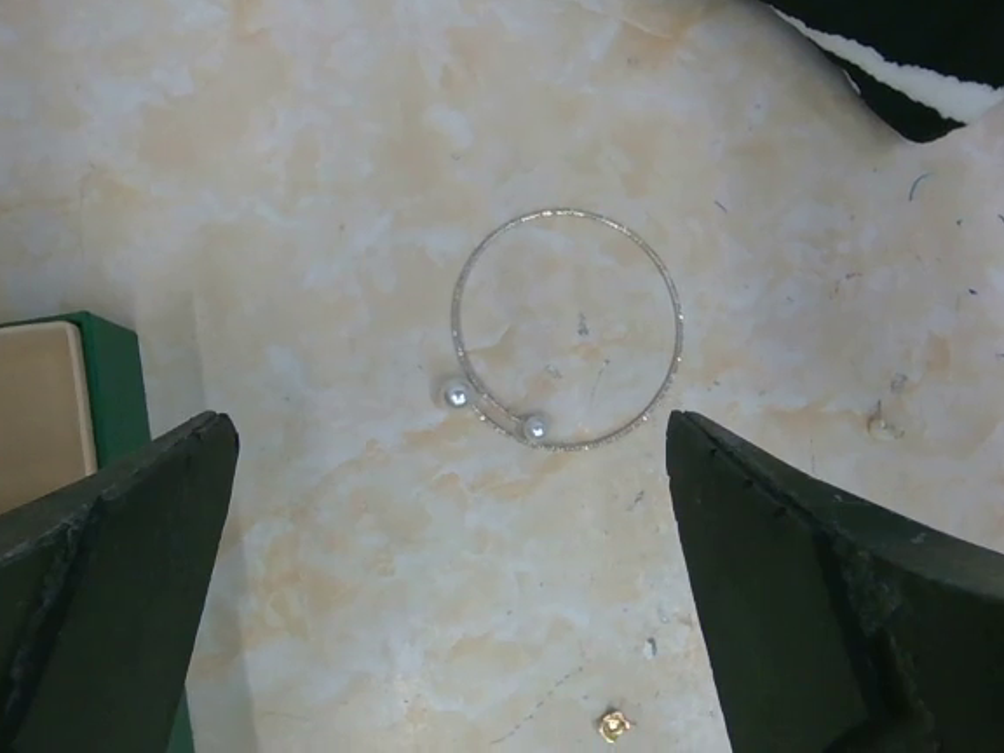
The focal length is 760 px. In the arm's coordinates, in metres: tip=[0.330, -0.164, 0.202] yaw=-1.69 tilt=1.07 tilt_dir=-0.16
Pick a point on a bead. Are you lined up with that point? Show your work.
Bead: pixel (459, 387)
Where the gripper would land, going straight down: (417, 462)
Error right in the image ≈ 0.018 m
Error up in the image ≈ 0.032 m
Image right, in the arm's axes = (cos(yaw), sin(yaw)) = (cos(-1.69), sin(-1.69)) = (-0.119, -0.993)
Image up, in the arm's axes = (-sin(yaw), cos(yaw)) = (0.993, -0.119)
Move = error right × image right + error up × image up = 0.018 × (-0.119, -0.993) + 0.032 × (0.993, -0.119) = (0.030, -0.022) m
Target = tip + move = (0.330, -0.164) + (0.030, -0.022) = (0.360, -0.186) m
Distance to move = √(0.030² + (-0.022)²) = 0.037 m
Lined up (within 0.02 m)? 0.037 ≥ 0.02, so no
